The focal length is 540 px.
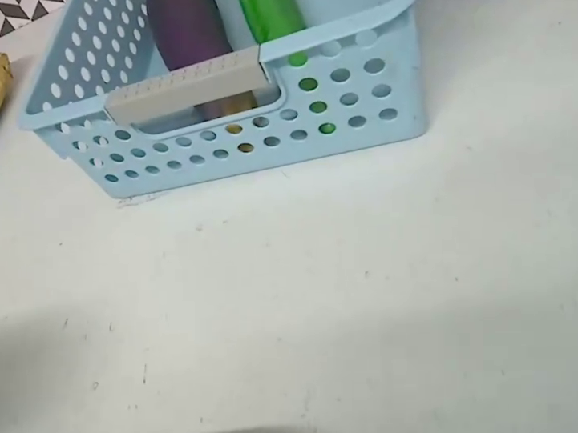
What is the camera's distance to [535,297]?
22.4cm

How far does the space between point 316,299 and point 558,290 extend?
8.8cm

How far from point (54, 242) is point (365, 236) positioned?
19.4 centimetres

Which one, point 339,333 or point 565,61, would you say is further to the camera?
point 565,61

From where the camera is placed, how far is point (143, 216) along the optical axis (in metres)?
0.311

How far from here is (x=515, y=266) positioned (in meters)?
0.232

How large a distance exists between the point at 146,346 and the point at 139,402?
0.086 ft

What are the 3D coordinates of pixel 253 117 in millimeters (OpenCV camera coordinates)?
(-18, -45, 259)

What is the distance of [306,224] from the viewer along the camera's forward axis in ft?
0.893

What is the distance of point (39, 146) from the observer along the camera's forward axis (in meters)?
0.389

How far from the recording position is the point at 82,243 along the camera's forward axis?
31.7 cm

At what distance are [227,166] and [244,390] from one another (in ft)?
0.375

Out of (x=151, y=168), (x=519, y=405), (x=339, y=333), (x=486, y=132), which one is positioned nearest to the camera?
(x=519, y=405)

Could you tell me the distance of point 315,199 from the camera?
27.9 centimetres

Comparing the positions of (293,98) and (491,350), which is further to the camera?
(293,98)

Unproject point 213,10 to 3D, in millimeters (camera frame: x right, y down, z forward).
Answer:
(-51, -131, 355)

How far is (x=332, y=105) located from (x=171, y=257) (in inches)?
4.41

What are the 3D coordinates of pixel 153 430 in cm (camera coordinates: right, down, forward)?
(-6.1, 8.9, 23.8)

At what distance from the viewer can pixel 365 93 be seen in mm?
251

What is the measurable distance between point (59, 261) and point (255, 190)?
0.427 ft

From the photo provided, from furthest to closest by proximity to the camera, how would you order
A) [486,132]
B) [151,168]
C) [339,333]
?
[151,168]
[486,132]
[339,333]

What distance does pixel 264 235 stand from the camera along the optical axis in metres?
0.277

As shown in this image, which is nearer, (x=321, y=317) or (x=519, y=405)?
(x=519, y=405)
